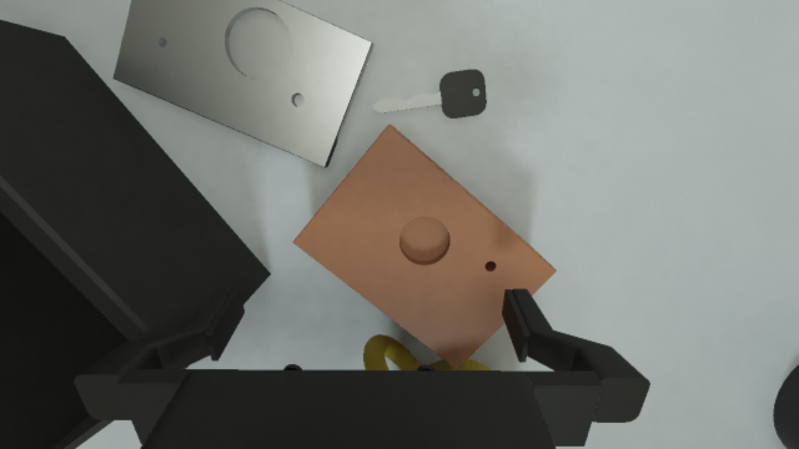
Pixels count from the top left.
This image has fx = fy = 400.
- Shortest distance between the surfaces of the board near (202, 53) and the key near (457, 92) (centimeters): 1.0 centimeters
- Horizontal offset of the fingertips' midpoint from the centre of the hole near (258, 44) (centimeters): 11.7 centimeters
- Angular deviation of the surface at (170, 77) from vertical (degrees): 90 degrees
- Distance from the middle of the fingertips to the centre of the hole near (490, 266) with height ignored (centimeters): 5.1 centimeters
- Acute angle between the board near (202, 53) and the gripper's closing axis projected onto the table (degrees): 23 degrees
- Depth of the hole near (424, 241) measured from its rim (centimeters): 0.6 centimeters
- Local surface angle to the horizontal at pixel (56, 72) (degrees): 90 degrees
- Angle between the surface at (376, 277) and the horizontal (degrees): 0 degrees
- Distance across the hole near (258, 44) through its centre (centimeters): 3.2 centimeters
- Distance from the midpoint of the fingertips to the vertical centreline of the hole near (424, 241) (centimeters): 2.7 centimeters
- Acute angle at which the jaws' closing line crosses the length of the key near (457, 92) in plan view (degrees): 8 degrees
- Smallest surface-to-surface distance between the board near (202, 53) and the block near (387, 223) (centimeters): 1.2 centimeters
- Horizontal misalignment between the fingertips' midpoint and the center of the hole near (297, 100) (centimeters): 8.8 centimeters
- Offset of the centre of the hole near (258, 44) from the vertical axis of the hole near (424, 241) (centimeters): 11.5 centimeters
